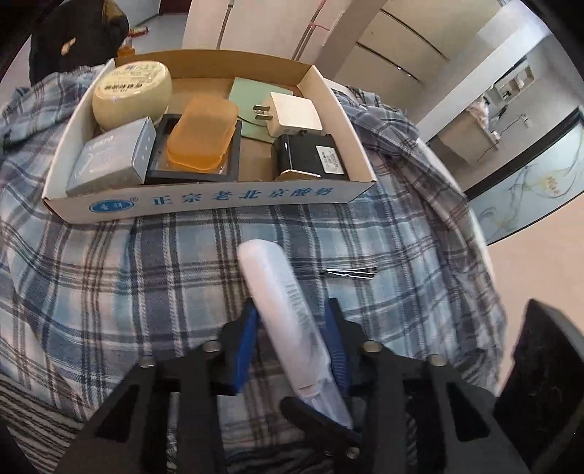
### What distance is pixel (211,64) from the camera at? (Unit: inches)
About 6.9 in

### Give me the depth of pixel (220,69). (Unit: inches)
About 7.3 in

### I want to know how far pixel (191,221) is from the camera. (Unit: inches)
About 5.5 in

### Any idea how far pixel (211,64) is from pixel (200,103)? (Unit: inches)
About 4.3 in

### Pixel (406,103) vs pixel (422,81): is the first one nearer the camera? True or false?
False

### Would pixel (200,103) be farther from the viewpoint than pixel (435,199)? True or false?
False

